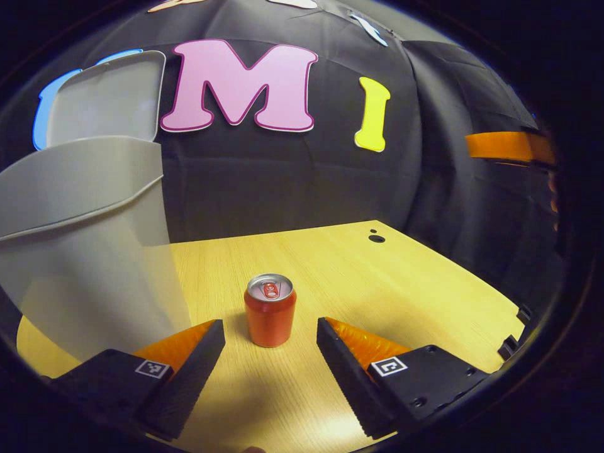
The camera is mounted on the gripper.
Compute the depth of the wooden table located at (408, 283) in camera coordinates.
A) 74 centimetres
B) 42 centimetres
B)
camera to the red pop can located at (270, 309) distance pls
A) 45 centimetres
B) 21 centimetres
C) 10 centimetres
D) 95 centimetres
B)
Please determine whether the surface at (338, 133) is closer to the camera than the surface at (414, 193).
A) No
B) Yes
B)
